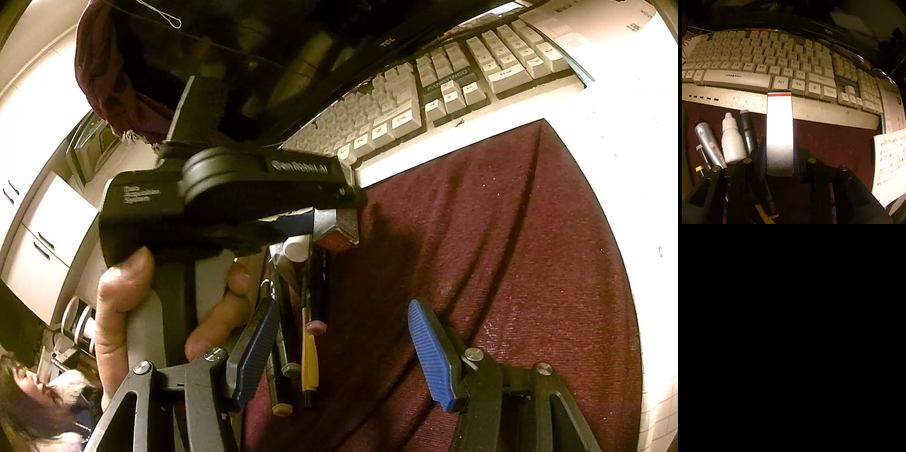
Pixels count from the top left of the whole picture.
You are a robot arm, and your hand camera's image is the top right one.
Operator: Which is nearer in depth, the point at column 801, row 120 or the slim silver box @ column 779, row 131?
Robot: slim silver box @ column 779, row 131
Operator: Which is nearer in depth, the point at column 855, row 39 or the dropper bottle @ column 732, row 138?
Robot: dropper bottle @ column 732, row 138
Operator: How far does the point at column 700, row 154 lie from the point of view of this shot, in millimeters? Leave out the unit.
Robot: 83
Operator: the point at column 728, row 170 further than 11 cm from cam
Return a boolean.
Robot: false
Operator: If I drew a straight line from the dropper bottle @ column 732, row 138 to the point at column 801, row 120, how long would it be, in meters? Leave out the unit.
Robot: 0.093
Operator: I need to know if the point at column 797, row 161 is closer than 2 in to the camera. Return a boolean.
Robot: false
